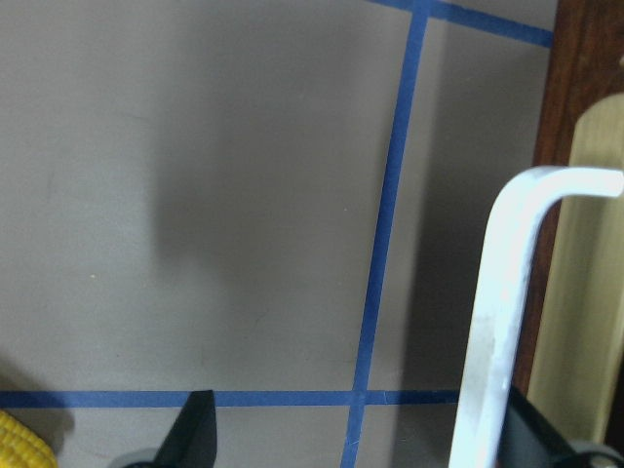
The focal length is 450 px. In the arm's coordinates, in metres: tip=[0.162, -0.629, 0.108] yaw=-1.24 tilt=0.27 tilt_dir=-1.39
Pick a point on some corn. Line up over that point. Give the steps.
Corn: at (22, 448)
Where the gripper would land: (285, 304)
Error right in the picture ≈ -0.137 m
Error up in the picture ≈ -0.051 m
Picture right, in the arm's axes = (cos(yaw), sin(yaw)) = (cos(-1.24), sin(-1.24)) = (0.325, -0.946)
Picture up, in the arm's axes = (-sin(yaw), cos(yaw)) = (0.946, 0.325)
Move = error right * picture right + error up * picture up = -0.137 * (0.325, -0.946) + (-0.051) * (0.946, 0.325) = (-0.093, 0.113) m
Target = tip + move = (0.162, -0.629) + (-0.093, 0.113) = (0.069, -0.516) m
Length of the move = sqrt((-0.093)^2 + 0.113^2) = 0.146 m
Lined up before moving (within 0.02 m)? 0.146 >= 0.02, so no
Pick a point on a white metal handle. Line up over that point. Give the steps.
White metal handle: at (521, 207)
Where the gripper would land: (285, 304)
Error right in the picture ≈ 0.051 m
Error up in the picture ≈ 0.067 m
Picture right, in the arm's axes = (cos(yaw), sin(yaw)) = (cos(-1.24), sin(-1.24)) = (0.325, -0.946)
Picture up, in the arm's axes = (-sin(yaw), cos(yaw)) = (0.946, 0.325)
Move = error right * picture right + error up * picture up = 0.051 * (0.325, -0.946) + 0.067 * (0.946, 0.325) = (0.080, -0.026) m
Target = tip + move = (0.162, -0.629) + (0.080, -0.026) = (0.242, -0.655) m
Length of the move = sqrt(0.080^2 + (-0.026)^2) = 0.084 m
Lined up before moving (within 0.02 m)? 0.084 >= 0.02, so no
